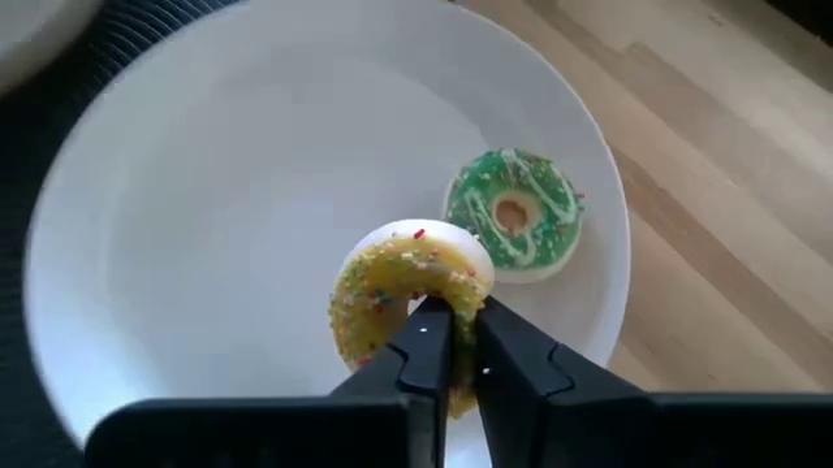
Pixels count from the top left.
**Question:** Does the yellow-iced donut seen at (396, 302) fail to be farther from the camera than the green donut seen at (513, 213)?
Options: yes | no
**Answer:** yes

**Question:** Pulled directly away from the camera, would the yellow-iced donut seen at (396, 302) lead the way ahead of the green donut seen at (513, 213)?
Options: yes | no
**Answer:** no

